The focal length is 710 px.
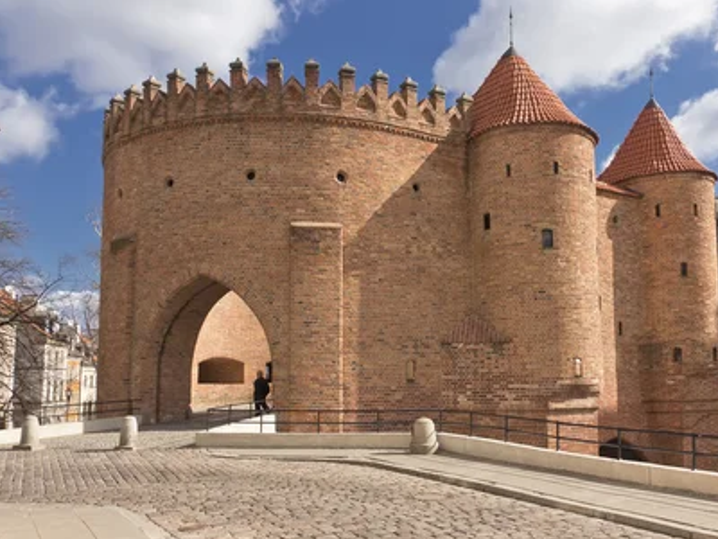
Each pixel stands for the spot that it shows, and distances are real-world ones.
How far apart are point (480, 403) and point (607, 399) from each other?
4772 millimetres

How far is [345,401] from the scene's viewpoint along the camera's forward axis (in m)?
18.8

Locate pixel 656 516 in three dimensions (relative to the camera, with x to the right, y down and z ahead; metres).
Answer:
(3.41, 2.84, 7.86)

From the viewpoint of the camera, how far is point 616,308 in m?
22.1

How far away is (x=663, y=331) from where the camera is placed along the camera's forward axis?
22193 millimetres

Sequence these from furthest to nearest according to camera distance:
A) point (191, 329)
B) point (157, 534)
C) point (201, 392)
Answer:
point (201, 392)
point (191, 329)
point (157, 534)

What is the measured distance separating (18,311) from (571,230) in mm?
15833

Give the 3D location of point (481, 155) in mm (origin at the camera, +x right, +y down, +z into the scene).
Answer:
(3582, -3309, 20623)

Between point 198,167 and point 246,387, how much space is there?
10272mm

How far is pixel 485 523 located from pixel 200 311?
16.0m

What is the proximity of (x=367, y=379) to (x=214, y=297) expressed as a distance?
625 cm

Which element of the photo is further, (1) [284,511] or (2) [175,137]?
(2) [175,137]

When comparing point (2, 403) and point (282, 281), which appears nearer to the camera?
point (282, 281)

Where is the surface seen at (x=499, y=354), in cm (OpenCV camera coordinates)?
(382, 231, 1899)

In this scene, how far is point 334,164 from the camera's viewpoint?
65.3 feet

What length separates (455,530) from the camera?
7.50 metres

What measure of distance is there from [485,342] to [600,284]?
4.91 metres

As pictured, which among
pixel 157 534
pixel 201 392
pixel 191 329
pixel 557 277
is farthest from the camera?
pixel 201 392

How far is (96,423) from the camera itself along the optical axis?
1992 cm

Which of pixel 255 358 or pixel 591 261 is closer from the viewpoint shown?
pixel 591 261

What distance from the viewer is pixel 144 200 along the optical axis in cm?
2120

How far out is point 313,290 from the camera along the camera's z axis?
18.9 m

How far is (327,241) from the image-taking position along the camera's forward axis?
1923cm
